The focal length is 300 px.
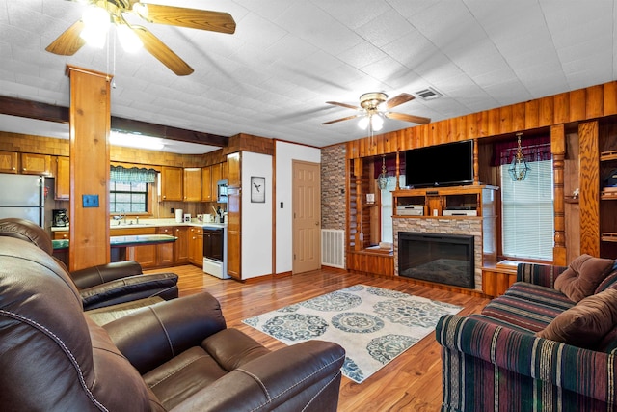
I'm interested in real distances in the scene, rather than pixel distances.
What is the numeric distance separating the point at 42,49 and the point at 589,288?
4.72 metres

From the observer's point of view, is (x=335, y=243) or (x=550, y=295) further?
(x=335, y=243)

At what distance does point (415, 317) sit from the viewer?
3266 mm

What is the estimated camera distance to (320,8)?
1.94 meters

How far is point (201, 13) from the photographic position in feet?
5.09

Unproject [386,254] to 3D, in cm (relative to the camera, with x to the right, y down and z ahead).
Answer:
(135, 84, 513)

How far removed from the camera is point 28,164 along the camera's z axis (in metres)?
4.99

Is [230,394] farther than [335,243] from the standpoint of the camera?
No

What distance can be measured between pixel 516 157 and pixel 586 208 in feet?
3.61

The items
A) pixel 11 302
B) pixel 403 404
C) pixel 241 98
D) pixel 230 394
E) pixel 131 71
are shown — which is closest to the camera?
pixel 11 302

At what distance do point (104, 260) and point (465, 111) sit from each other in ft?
14.9

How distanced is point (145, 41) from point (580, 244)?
182 inches

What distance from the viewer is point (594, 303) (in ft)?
4.71

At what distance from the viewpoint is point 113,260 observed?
12.2ft

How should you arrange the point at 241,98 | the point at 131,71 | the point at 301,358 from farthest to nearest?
the point at 241,98 → the point at 131,71 → the point at 301,358

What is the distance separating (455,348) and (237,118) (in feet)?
12.3

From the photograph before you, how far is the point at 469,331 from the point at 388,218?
4.33 metres

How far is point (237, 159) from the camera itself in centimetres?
504

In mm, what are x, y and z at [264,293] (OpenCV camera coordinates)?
(-634, 1269, 4273)

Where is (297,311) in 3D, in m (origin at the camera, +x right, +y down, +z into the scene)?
(-0.13, 1.24, 3.48)

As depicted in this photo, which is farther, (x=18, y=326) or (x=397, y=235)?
(x=397, y=235)

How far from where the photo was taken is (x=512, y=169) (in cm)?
414

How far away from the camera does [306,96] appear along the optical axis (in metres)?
3.39
